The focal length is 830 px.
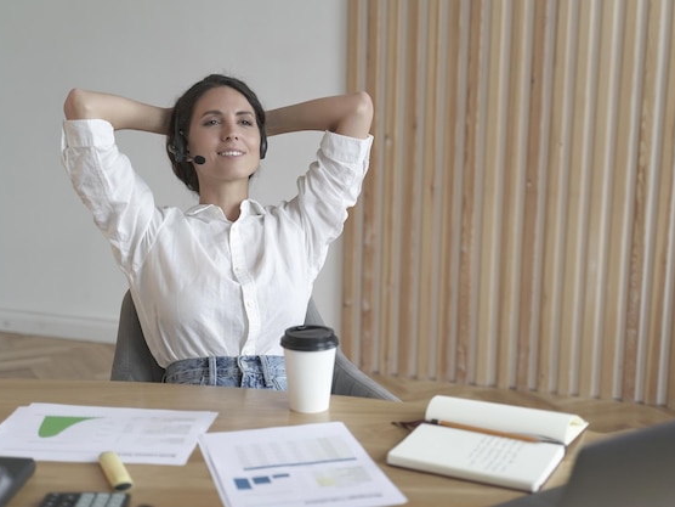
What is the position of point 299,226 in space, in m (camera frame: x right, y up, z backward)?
(-0.09, 0.07, -2.05)

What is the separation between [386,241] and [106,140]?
2.17 m

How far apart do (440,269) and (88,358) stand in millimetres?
1885

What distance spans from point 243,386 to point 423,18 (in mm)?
2410

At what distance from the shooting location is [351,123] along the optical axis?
215cm

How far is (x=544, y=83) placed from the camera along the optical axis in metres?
3.61

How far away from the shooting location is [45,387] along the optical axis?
155 cm

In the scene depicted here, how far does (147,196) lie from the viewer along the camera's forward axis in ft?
6.46

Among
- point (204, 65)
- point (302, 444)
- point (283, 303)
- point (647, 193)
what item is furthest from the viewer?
point (204, 65)

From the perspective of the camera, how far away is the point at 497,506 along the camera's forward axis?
1068 millimetres

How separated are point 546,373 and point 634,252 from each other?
2.18ft

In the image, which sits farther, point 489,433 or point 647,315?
point 647,315

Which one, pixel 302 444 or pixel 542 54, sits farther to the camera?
pixel 542 54

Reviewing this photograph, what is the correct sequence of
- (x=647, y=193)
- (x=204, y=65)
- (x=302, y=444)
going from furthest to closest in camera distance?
(x=204, y=65)
(x=647, y=193)
(x=302, y=444)

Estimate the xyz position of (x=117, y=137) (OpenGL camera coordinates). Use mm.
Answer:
(-1174, 615, -4458)

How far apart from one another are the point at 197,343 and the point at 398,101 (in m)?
2.24

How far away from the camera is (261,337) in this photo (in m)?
1.92

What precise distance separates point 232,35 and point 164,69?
439 mm

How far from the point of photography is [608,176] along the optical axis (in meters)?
3.59

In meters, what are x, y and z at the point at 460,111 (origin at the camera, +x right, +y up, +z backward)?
(0.55, 0.64, -3.75)

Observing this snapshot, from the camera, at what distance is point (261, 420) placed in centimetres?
138

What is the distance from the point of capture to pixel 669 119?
11.3 feet

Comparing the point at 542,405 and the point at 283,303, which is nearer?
the point at 283,303
